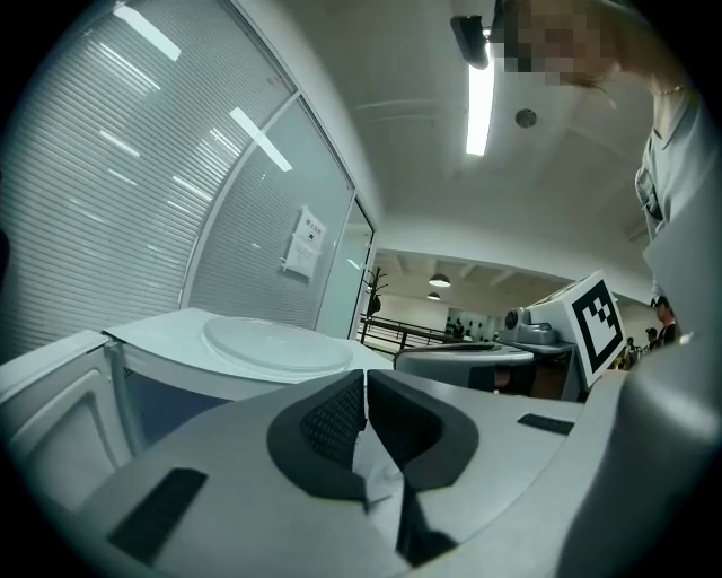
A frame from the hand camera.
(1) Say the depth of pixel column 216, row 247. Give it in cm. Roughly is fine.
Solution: 64 centimetres.
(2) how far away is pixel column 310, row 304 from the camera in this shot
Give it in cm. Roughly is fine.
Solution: 139 centimetres.
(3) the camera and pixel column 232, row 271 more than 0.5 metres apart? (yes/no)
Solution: Yes.
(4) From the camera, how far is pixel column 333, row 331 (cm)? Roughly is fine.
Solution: 190 centimetres.
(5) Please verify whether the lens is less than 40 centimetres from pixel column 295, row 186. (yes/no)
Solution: No.
